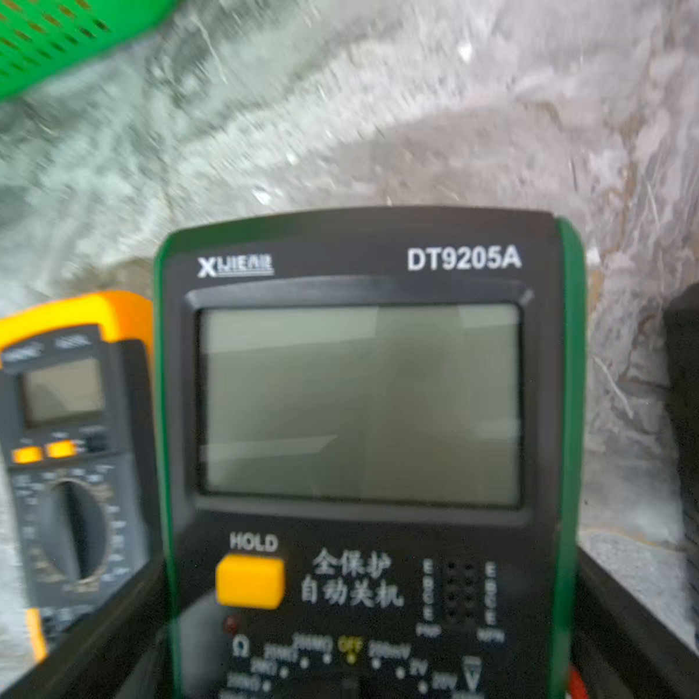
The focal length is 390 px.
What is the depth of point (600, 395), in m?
0.143
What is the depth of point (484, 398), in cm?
7.3
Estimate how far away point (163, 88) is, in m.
0.179
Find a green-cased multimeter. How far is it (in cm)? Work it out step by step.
Position in the image: (370, 343)
Endpoints: (159, 453), (581, 453)
Apparent size = 581 - 159 = 422 px
True size ≈ 8.3 cm
Depth = focal length · true size / apparent size = 390 · 8.3 / 422 = 7.7 cm
